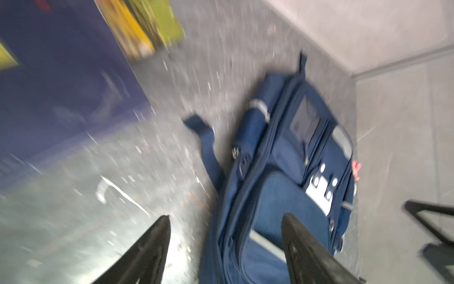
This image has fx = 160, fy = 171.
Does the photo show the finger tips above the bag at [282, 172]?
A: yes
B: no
B
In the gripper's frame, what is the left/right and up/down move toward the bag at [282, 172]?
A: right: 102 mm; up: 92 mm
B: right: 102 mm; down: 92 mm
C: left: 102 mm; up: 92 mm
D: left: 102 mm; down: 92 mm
B
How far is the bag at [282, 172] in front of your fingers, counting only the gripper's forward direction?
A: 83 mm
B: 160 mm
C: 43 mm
B
